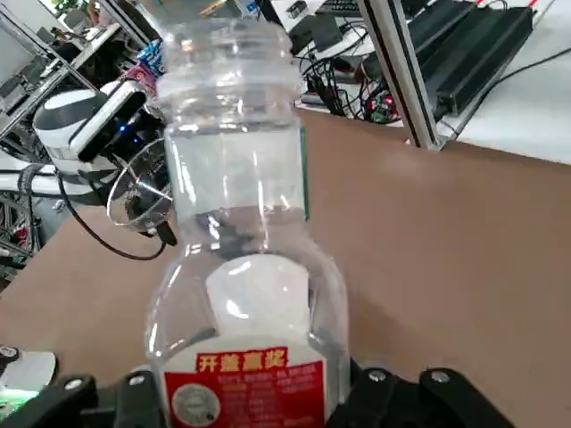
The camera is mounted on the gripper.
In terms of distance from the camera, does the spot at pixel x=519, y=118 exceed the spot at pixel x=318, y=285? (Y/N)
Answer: Y.
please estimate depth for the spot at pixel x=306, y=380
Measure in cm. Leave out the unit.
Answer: 9.9
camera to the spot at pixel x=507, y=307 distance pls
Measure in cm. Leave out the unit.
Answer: 45.8
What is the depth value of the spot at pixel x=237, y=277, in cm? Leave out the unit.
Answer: 10.5
